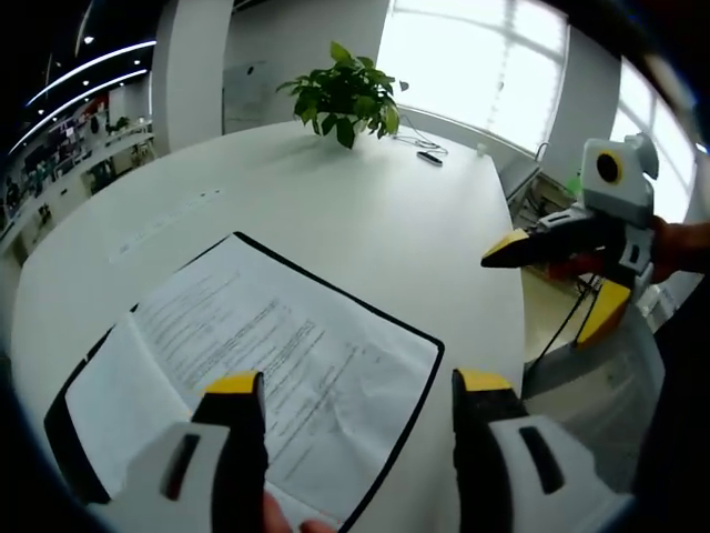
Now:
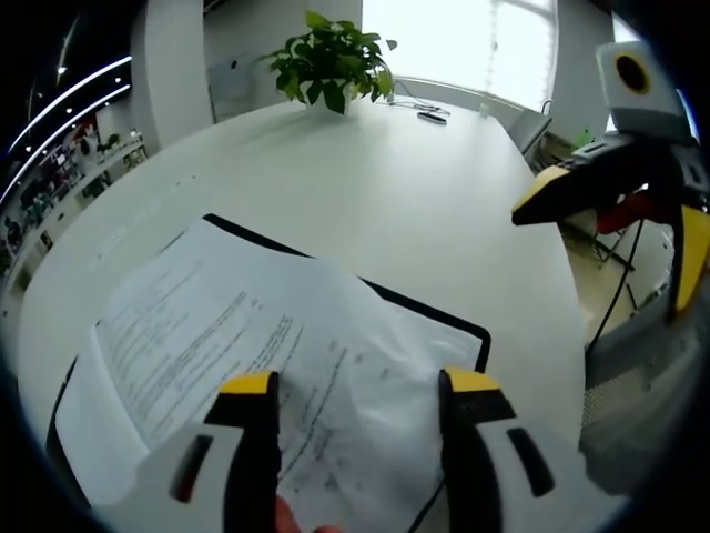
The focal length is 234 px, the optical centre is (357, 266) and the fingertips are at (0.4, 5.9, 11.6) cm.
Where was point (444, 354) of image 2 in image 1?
[414, 354]
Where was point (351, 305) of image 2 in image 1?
[358, 319]
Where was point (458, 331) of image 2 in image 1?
[425, 341]
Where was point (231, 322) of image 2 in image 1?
[267, 320]
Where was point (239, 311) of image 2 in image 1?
[273, 313]
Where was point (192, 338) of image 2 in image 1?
[236, 329]
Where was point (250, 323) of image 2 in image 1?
[282, 322]
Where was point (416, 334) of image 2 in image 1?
[398, 340]
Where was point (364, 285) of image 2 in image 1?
[365, 306]
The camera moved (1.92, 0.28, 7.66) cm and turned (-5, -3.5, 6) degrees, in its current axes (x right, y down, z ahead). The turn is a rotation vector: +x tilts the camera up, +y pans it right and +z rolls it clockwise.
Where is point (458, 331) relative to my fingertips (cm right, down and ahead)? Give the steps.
Same point in image 1: (425, 341)
Lens distortion: small
Corrected for the turn = (425, 341) rotated by (5, 3.5, -6) degrees = (446, 312)
Disparity in y = 312 - 331 = -19 px
Pixels from centre = 312 - 266 = 46 px
Depth = (focal length * move down - pixels from centre * move ahead) / disparity = (234 * 0.28 - 46 * 7.66) / (-19) = (65.52 - 352.36) / (-19) = -286.84 / (-19) = 15.1 cm
Right of the camera ~ 7.2 cm
Down from the camera ~ 4.6 cm
Offset = (right, down, depth) - fingertips = (7.2, 4.6, 15.1) - (0.4, 5.9, 11.6) = (6.8, -1.3, 3.5) cm
Would the fingertips close on that exact spot? no
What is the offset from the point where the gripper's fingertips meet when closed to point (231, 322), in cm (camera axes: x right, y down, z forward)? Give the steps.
Same point in image 1: (267, 320)
Lens distortion: too large to triangulate
Depth by eye ~ 14.0 cm
Right of the camera ~ -8.6 cm
Down from the camera ~ 3.8 cm
Offset = (right, down, depth) - fingertips = (-8.6, 3.8, 14.0) - (0.4, 5.9, 11.6) = (-9.0, -2.1, 2.4) cm
Would the fingertips close on that exact spot? no
